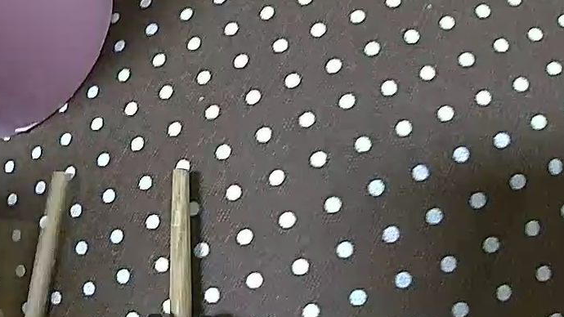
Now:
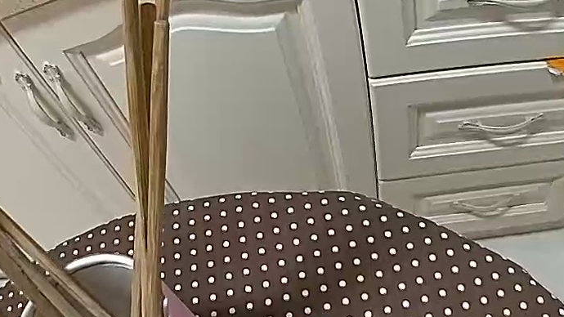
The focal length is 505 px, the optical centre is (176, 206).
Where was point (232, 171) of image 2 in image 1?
out of view
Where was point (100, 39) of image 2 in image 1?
out of view
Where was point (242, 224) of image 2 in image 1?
out of view
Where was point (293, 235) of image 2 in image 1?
out of view
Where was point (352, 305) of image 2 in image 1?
out of view
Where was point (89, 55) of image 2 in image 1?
out of view
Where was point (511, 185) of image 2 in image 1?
out of view
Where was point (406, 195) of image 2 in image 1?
out of view
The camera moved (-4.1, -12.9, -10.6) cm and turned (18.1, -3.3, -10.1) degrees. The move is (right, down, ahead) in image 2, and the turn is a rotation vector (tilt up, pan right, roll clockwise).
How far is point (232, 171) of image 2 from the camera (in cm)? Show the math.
Same point in image 1: out of view, so can't triangulate
Estimated depth ≈ 79.1 cm
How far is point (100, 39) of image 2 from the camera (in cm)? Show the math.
Same point in image 1: out of view, so can't triangulate
Estimated depth ≈ 57.8 cm
